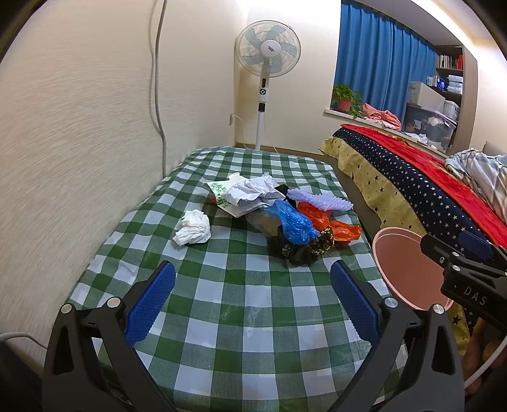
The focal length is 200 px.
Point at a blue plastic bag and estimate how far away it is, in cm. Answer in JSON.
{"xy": [293, 223], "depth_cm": 25.4}
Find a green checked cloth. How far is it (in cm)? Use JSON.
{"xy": [240, 304], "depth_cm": 20.9}
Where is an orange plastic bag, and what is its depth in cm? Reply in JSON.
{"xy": [340, 230], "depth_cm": 29.4}
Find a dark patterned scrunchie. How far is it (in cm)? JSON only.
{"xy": [301, 249], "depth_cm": 26.1}
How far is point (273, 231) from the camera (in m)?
0.313
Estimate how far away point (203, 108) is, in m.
0.680
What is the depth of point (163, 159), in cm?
45.1
